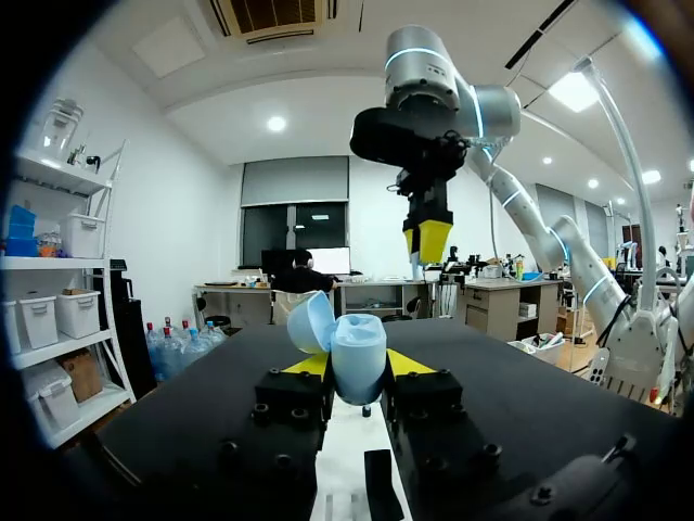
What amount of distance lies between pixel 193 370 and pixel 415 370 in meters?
0.419

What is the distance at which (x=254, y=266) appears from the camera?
2.915 metres

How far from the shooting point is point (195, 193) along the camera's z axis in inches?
83.60

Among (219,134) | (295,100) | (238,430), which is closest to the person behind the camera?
(238,430)

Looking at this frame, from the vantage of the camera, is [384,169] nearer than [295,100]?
No

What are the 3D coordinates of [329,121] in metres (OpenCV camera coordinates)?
(-0.300, -1.509, 2.042)

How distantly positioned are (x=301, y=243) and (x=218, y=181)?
153.3 cm

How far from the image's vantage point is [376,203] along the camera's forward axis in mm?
2980

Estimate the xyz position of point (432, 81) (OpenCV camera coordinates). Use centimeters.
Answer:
(8.3, -20.4, 18.4)

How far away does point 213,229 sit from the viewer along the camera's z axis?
2586 mm

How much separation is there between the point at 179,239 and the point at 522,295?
144.05 inches

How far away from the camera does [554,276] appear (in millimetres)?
1647

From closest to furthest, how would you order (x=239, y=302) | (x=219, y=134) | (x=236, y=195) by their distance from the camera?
1. (x=219, y=134)
2. (x=239, y=302)
3. (x=236, y=195)

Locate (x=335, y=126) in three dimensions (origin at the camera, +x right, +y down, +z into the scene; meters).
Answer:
(-0.241, -1.511, 2.158)

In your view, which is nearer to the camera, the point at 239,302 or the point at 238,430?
the point at 238,430

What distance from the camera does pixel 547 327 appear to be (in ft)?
5.345

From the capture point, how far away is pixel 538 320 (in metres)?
1.638

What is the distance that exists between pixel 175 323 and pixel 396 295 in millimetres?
2594

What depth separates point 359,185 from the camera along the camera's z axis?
2.975 m

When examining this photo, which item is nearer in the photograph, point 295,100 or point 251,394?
point 251,394

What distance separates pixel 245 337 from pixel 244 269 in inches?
102.74

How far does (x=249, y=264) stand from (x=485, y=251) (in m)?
3.300

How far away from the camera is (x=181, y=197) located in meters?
1.858
